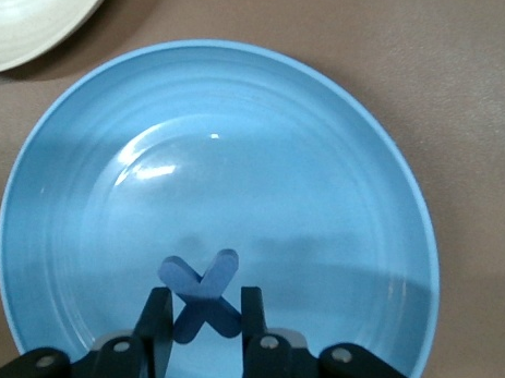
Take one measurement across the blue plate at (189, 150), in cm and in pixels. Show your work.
True size ≈ 18.7 cm
Opposite edges: (6, 190), (427, 217)
Size in the image = sqrt((427 - 6)^2 + (217 - 190)^2) = 422 px
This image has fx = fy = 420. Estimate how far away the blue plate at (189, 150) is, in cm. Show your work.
Distance = focal length * true size / size in the image = 420 * 18.7 / 422 = 18.6 cm
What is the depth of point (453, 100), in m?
0.178
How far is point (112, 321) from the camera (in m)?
0.215
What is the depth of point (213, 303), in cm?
14.6
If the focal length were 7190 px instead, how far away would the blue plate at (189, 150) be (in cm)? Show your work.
Distance = focal length * true size / size in the image = 7190 * 18.7 / 422 = 318.6 cm
